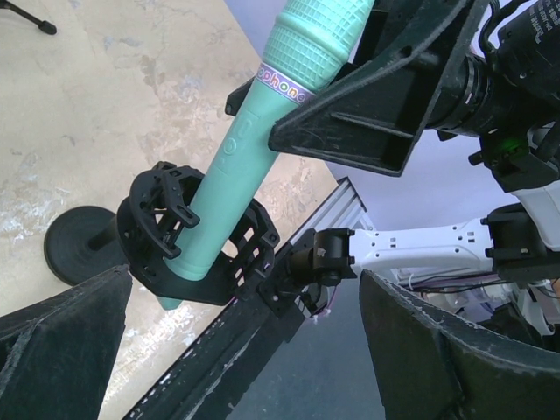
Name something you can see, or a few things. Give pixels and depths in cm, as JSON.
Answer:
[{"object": "clip", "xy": [151, 210], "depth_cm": 21.5}]

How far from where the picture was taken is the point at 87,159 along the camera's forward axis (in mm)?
516

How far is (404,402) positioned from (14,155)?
526 mm

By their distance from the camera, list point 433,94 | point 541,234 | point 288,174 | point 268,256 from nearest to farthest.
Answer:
1. point 433,94
2. point 268,256
3. point 541,234
4. point 288,174

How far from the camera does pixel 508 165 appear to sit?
0.30 meters

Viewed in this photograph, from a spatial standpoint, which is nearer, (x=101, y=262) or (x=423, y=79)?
(x=423, y=79)

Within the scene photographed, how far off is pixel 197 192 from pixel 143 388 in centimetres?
37.3

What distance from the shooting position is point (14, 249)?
0.43 m

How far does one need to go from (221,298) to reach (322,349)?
0.51m

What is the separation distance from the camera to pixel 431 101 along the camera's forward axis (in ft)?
0.67

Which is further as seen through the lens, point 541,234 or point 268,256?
point 541,234

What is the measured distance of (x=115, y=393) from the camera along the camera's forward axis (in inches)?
18.04

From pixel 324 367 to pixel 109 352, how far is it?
640 mm

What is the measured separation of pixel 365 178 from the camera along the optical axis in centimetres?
90.1

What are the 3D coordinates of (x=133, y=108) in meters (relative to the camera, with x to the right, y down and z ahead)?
(-0.234, -0.162, 0.590)

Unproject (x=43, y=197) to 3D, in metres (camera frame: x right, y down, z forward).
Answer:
(-0.302, -0.016, 0.464)

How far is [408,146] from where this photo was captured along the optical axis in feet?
0.70

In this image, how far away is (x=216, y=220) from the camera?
227 millimetres
